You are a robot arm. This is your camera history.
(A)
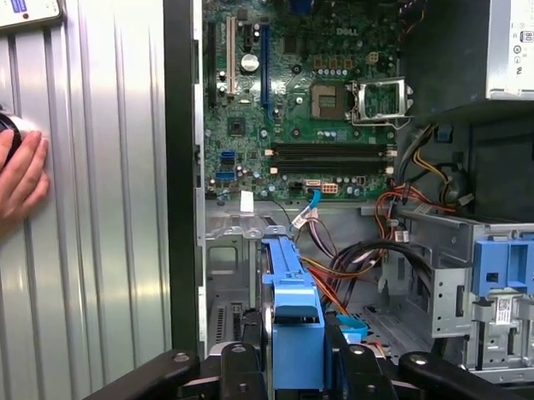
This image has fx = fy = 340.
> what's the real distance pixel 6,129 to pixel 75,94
Just about 8.1 centimeters.
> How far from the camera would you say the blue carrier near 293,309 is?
Around 13.7 centimeters.
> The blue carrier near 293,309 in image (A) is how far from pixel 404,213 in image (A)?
About 29.2 centimeters, straight-line.
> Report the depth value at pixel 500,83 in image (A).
The depth is 28.0 centimeters.
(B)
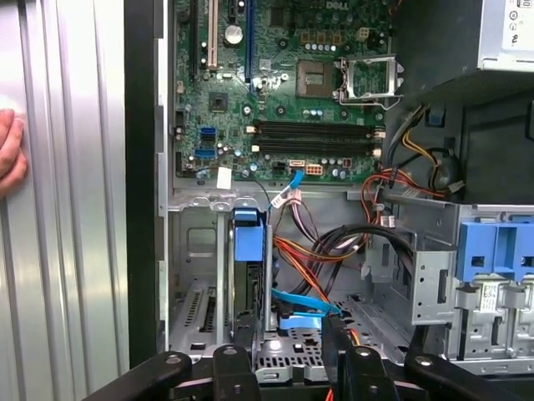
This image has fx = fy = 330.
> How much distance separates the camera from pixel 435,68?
Looks like 30.9 centimeters.
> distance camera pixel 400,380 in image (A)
Roughly 10.5 centimeters.
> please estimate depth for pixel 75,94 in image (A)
Looks like 39.3 centimeters.
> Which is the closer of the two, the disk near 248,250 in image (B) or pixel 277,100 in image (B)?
I'd say the disk near 248,250 in image (B).
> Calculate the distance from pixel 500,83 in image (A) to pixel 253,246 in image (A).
Just about 24.5 centimeters.
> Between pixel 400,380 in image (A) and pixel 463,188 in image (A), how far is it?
~39.8 centimeters
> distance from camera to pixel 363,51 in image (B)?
The depth is 38.9 centimeters.
